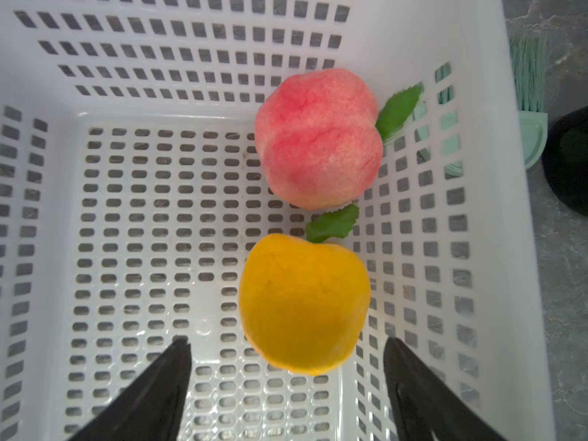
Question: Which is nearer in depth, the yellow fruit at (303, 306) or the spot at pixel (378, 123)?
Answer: The yellow fruit at (303, 306).

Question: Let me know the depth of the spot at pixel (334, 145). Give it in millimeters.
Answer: Approximately 120 mm.

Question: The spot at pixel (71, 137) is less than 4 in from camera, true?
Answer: No.

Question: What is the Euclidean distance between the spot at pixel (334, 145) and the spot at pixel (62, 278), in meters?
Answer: Approximately 0.190 m.

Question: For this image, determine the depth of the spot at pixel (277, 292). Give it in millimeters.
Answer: Approximately 117 mm.

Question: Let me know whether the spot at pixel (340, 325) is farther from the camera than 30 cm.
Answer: No.

